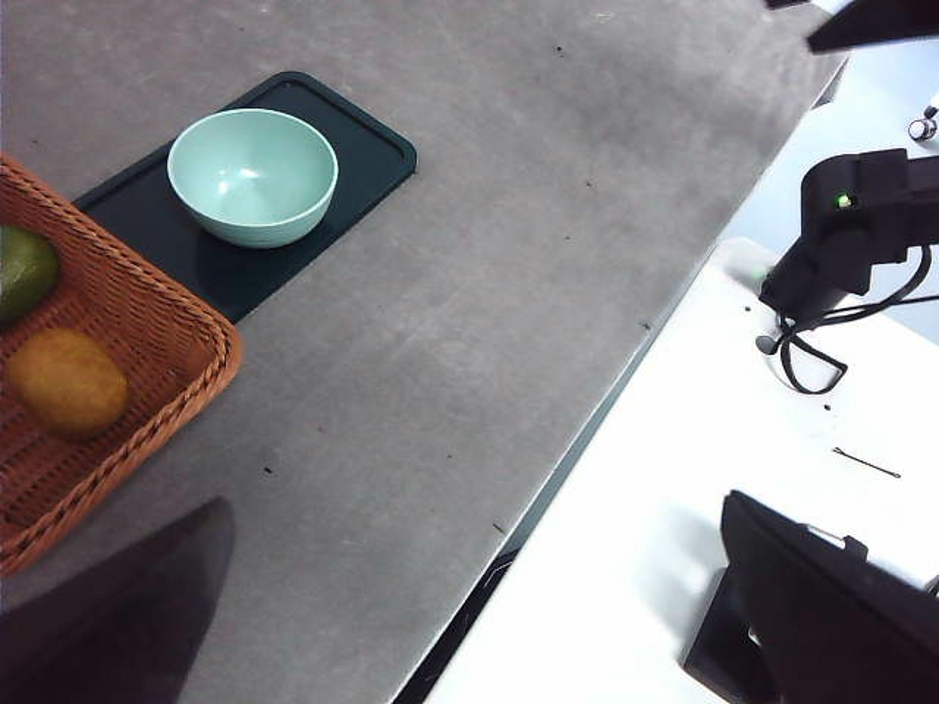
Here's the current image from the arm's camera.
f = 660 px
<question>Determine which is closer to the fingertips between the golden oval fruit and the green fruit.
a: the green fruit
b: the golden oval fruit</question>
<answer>b</answer>
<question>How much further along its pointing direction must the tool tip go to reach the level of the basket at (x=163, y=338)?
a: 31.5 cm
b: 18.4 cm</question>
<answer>a</answer>
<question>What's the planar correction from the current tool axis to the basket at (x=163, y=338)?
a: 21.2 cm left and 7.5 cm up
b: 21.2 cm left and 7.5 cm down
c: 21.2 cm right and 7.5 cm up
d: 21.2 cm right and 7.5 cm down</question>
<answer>b</answer>
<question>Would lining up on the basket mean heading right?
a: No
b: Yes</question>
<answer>a</answer>
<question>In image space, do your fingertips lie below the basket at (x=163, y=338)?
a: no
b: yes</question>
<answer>b</answer>
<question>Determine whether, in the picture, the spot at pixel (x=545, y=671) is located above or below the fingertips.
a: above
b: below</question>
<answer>b</answer>
